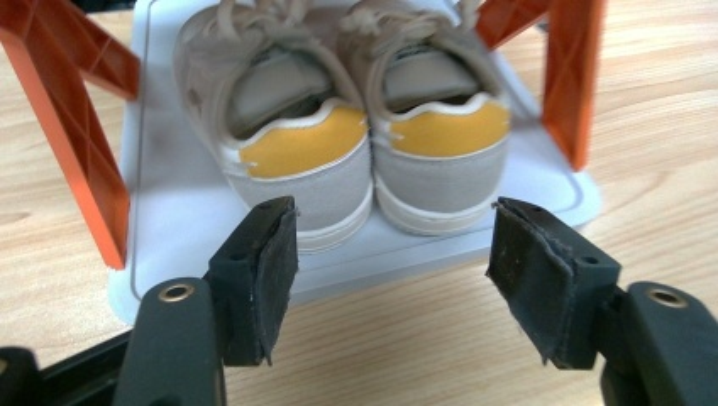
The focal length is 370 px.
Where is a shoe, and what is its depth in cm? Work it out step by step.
Position in the image: (270, 97)
Edges: (215, 158), (350, 80)
Size in pixels = √((350 - 215)² + (158 - 80)²) = 156 px
Real size ≈ 6.1 cm
Depth = focal length · real size / size in pixels = 370 · 6.1 / 156 = 14.5 cm
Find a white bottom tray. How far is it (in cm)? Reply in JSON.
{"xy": [188, 212], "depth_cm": 18.2}
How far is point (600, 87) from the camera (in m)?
0.257
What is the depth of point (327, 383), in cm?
15.2
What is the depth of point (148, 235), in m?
0.174
